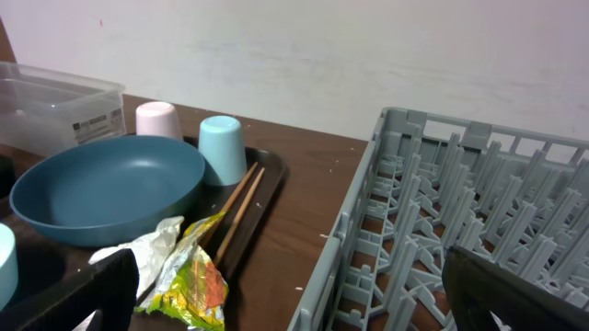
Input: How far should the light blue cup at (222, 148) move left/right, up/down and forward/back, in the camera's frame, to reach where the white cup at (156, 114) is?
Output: 4.1 in left; 2.1 in up; 1.3 in forward.
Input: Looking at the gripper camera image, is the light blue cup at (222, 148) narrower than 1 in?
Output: No.
